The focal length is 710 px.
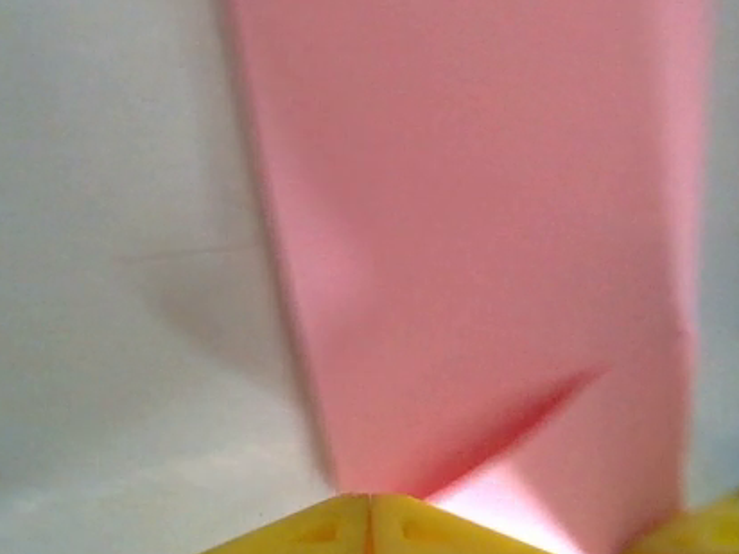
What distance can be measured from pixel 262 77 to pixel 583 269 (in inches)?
3.18

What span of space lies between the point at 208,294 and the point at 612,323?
0.308 ft

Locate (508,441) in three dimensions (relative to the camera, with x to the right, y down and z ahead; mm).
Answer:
(29, 35, 150)

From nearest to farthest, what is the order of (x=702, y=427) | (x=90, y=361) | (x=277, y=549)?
(x=277, y=549), (x=90, y=361), (x=702, y=427)

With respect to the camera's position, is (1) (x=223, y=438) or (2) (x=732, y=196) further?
(2) (x=732, y=196)

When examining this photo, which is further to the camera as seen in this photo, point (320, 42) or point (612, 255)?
point (612, 255)

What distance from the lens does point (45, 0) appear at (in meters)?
0.085

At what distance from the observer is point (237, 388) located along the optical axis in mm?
113

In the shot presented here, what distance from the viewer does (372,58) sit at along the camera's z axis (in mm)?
110

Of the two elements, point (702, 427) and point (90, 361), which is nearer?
point (90, 361)

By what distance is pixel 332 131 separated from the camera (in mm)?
110

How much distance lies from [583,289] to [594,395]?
0.089 ft

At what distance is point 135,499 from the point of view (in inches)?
4.30

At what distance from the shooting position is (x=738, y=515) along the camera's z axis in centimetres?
17.6

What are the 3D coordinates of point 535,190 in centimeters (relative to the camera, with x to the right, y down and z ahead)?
(3.2, -1.6, 13.5)

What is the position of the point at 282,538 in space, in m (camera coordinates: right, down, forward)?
(-0.010, 0.029, 0.077)

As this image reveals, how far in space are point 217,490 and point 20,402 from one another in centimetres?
3.6

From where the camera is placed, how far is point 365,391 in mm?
127

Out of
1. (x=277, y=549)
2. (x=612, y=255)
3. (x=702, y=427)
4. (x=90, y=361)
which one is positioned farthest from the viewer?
(x=702, y=427)

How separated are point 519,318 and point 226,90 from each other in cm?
7.4

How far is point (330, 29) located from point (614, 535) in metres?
0.144

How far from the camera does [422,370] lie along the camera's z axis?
0.435 ft

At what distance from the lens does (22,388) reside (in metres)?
0.096
